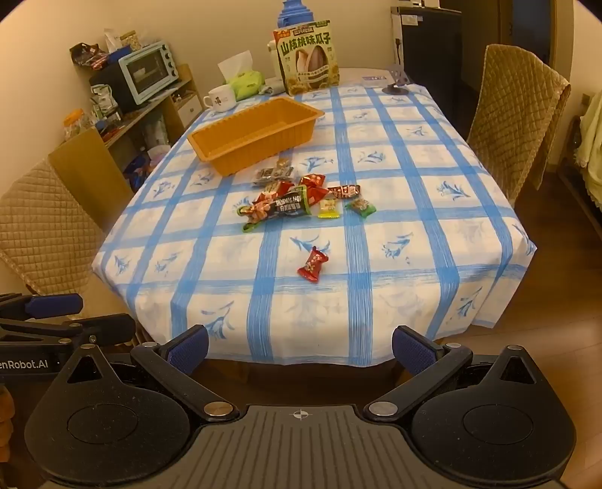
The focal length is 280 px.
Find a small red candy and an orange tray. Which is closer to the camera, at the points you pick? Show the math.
Small red candy: pixel (310, 272), depth ≈ 35.2 cm
Orange tray: pixel (281, 133), depth ≈ 52.8 cm
Depths: 35.2 < 52.8
Closer: small red candy
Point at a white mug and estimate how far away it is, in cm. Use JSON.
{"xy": [222, 99], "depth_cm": 81.0}
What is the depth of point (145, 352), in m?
0.078
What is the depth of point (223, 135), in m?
0.639
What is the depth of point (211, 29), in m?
1.147
